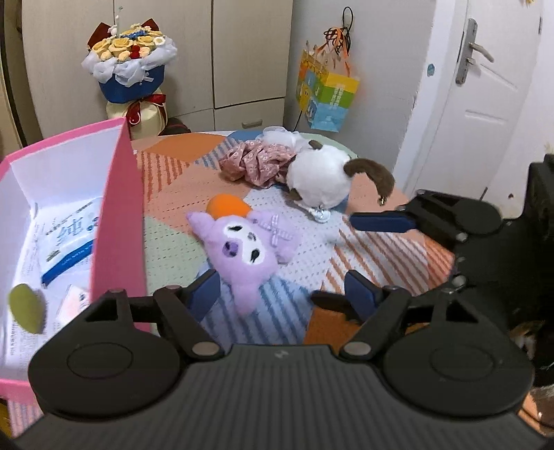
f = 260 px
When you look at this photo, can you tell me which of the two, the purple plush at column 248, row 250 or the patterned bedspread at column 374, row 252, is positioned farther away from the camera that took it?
patterned bedspread
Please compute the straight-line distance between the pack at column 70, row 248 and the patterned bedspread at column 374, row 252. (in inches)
13.5
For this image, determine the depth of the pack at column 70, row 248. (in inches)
8.3
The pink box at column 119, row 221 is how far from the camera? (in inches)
7.1
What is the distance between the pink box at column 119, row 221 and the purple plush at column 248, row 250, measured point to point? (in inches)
4.5
